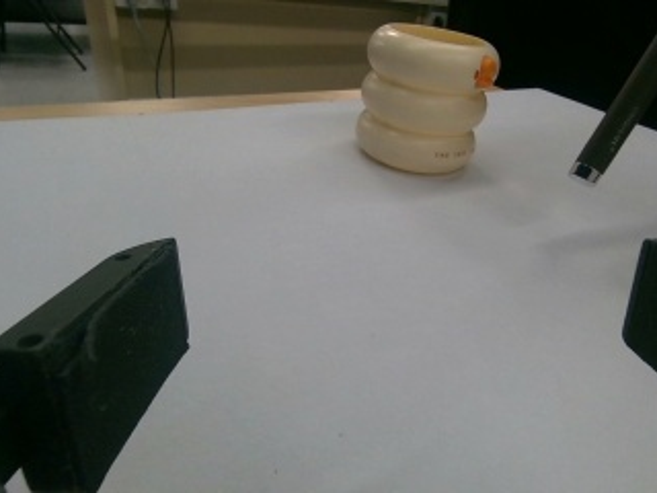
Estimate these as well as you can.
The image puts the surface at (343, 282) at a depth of 230 mm.
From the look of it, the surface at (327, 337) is 197 mm from the camera.
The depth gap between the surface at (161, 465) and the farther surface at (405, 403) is 29 mm.
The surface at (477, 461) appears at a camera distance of 154 mm.
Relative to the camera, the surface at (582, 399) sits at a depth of 181 mm.
